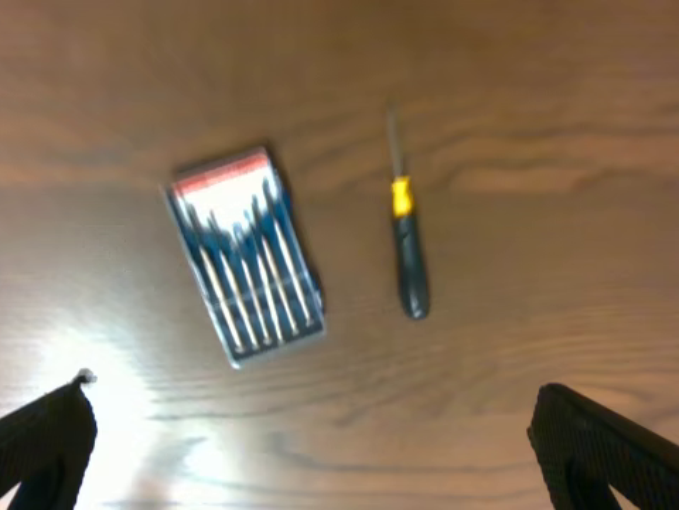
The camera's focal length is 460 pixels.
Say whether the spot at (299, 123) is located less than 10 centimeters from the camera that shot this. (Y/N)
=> N
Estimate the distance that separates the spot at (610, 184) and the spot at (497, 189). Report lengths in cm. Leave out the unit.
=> 9
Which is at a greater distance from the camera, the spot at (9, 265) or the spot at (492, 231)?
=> spot at (492, 231)
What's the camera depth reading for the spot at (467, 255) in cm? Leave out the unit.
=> 35
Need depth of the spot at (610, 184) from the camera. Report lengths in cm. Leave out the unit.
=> 36
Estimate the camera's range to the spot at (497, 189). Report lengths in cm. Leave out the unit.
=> 34
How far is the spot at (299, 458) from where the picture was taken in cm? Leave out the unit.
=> 35
